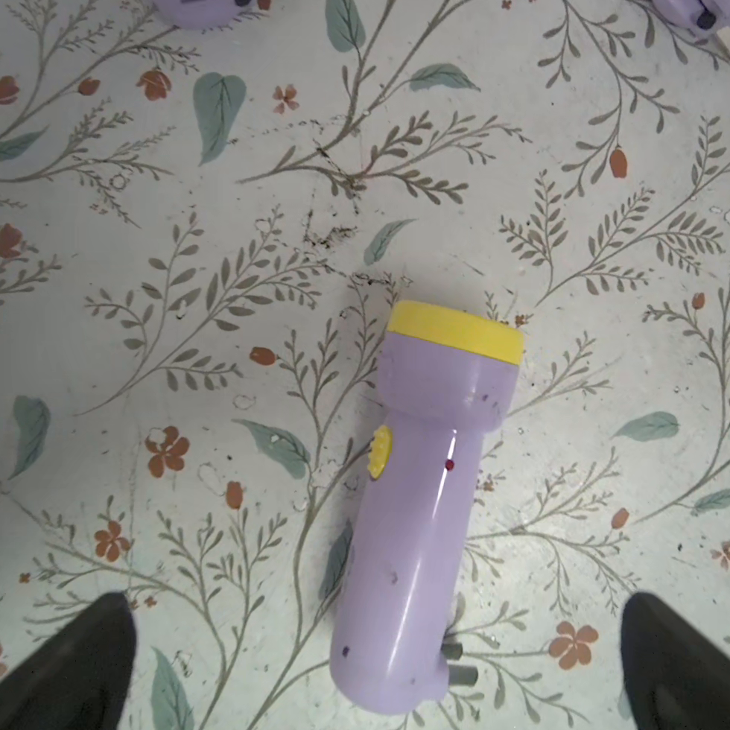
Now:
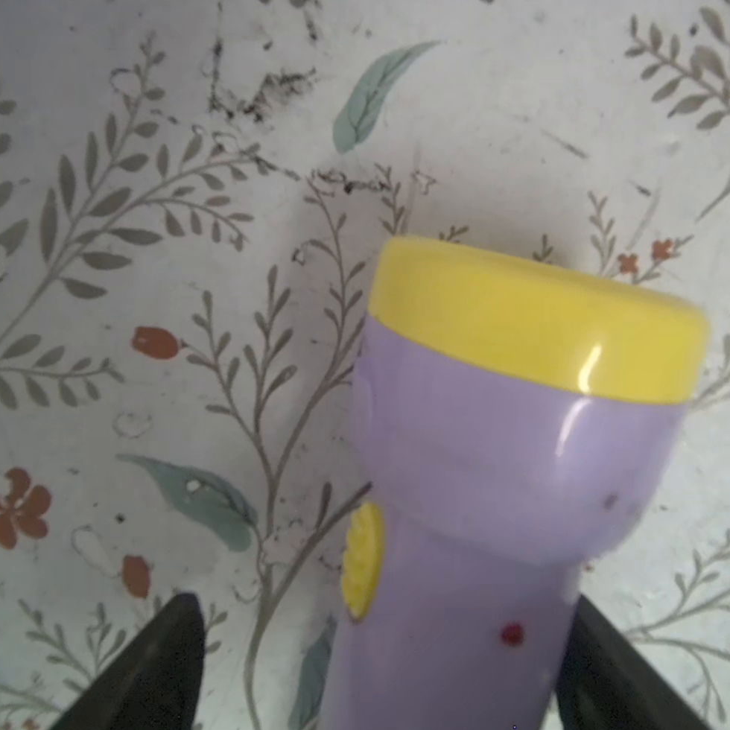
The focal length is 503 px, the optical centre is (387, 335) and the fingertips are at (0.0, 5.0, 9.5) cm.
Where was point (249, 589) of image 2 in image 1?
[301, 503]
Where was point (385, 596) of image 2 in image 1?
[393, 460]
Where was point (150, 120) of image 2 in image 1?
[272, 243]
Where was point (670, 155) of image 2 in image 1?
[521, 276]
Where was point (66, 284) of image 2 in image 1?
[217, 323]
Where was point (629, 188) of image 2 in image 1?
[503, 290]
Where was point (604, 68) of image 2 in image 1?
[490, 236]
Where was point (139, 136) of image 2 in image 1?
[266, 251]
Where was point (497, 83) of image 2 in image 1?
[442, 239]
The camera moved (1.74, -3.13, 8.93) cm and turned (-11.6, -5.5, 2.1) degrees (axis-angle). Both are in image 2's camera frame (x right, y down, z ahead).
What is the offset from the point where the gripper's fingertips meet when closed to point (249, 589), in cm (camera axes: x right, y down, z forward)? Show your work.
In image 1: (301, 503)
Lens distortion: small
Corrected for the turn = (301, 503) rotated by (11.6, 5.5, -2.1) degrees = (357, 396)
Disparity in y = 396 − 589 = -193 px
Pixels from centre = 396 − 335 = 61 px
Depth = (focal length × move down − pixels from centre × move ahead) ÷ disparity = (503 × (-3.13) − 61 × 8.93) ÷ (-193) = (-1574.39 − 544.73) ÷ (-193) = -2119.12 ÷ (-193) = 11.0 cm
Right of the camera ≈ -3.0 cm
Down from the camera ≈ 5.2 cm
Offset = (right, down, depth) − fingertips = (-3.0, 5.2, 11.0) − (0.0, 5.0, 9.5) = (-3.0, 0.2, 1.5) cm
Would closing now pinch that exact spot? maybe
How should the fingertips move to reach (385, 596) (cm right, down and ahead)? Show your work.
In image 1: (393, 460)
Lens distortion: small
Corrected for the turn = (393, 460) rotated by (11.6, 5.5, -2.1) degrees = (443, 355)
Disparity in y = 355 − 596 = -241 px
Pixels from centre = 355 − 335 = 20 px
Depth = (focal length × move down − pixels from centre × move ahead) ÷ disparity = (503 × (-3.13) − 20 × 8.93) ÷ (-241) = (-1574.39 − 178.6) ÷ (-241) = -1752.99 ÷ (-241) = 7.3 cm
Right of the camera ≈ 0.0 cm
Down from the camera ≈ 3.5 cm
Offset = (right, down, depth) − fingertips = (0.0, 3.5, 7.3) − (0.0, 5.0, 9.5) = (0.0, -1.5, -2.2) cm
Would closing now pinch that exact spot? no
